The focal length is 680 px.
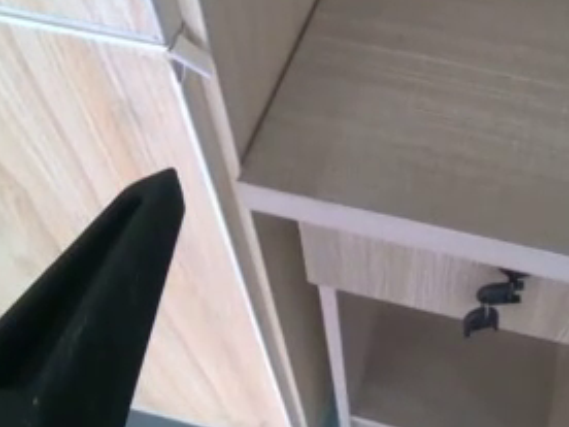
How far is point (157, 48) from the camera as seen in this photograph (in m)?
0.323

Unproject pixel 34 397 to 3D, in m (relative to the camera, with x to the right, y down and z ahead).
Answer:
(-0.029, 0.021, 0.083)

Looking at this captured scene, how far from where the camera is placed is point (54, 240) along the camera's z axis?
0.548 meters

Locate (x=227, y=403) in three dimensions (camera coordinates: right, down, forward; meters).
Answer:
(-0.063, 0.228, 0.825)

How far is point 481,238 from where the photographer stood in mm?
376

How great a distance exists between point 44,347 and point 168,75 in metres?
0.258

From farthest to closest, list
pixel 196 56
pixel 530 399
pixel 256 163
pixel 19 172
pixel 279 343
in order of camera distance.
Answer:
pixel 530 399 > pixel 279 343 > pixel 19 172 > pixel 256 163 > pixel 196 56

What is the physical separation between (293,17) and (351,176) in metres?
0.124

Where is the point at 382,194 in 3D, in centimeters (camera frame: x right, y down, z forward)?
(5.9, -1.0, 39.7)

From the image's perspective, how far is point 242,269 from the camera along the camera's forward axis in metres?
0.500

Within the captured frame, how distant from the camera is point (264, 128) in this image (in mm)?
434

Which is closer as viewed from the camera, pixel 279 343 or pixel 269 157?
pixel 269 157

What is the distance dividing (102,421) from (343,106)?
0.359m

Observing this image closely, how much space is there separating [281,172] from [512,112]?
6.03 inches

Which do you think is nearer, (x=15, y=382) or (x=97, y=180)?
(x=15, y=382)

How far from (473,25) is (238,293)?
265 mm

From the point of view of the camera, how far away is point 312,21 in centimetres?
48.1

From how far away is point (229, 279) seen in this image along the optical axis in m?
0.515

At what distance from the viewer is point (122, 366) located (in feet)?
0.346

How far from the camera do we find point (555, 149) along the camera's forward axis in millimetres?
404

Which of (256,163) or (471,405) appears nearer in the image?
(256,163)

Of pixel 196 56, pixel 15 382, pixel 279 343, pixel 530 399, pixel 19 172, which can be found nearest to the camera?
pixel 15 382

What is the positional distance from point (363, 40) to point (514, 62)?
105mm
